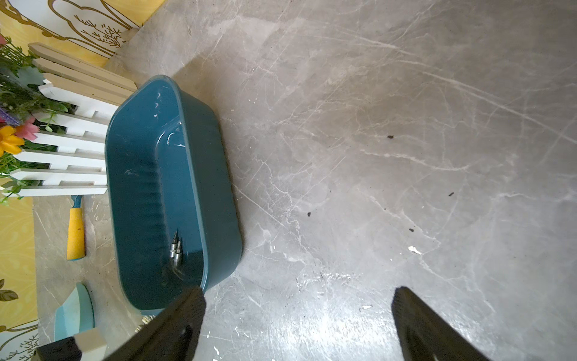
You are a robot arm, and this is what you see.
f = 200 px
Q1. how far ahead of the gripper tips is the box at (x=218, y=187) along its axis
(in mm)
A1. 143mm

Q2. How far across, left or right, is the box at (x=218, y=187) from the jaws in mm?
A2. Left by 89mm

